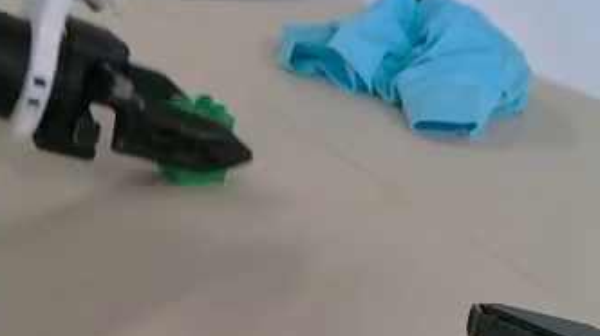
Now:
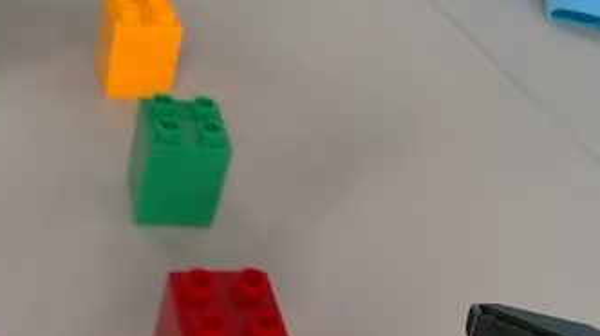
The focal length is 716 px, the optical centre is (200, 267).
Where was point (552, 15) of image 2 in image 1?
[415, 128]
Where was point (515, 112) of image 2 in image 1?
[406, 225]
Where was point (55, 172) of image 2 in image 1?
out of view
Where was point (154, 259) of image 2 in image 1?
out of view
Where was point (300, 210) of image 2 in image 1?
out of view
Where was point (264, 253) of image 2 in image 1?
out of view
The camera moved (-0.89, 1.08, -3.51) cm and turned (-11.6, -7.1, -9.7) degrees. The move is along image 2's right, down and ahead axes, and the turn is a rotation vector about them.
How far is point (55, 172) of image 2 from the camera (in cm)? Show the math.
In image 1: out of view, so can't triangulate
Depth ≈ 28.7 cm
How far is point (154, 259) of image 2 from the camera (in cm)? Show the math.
In image 1: out of view, so can't triangulate
Depth ≈ 26.5 cm
